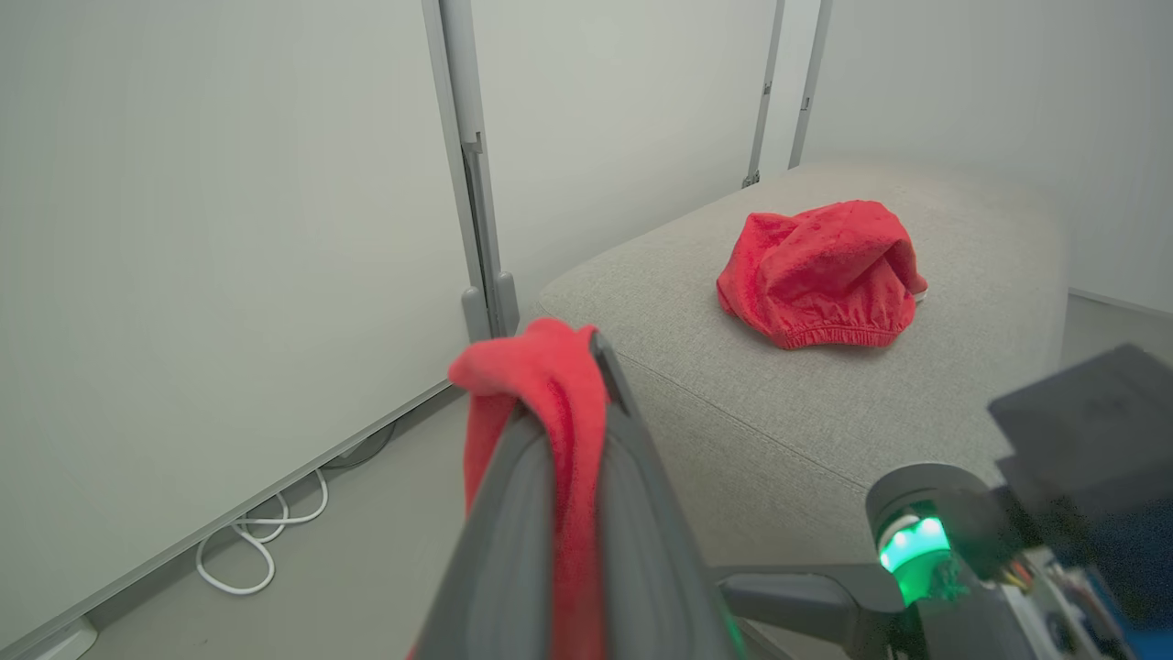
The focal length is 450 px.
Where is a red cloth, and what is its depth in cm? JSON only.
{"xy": [820, 282], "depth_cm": 41.6}
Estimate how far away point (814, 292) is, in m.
0.43
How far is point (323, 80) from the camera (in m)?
0.54
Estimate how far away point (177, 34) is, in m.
0.42
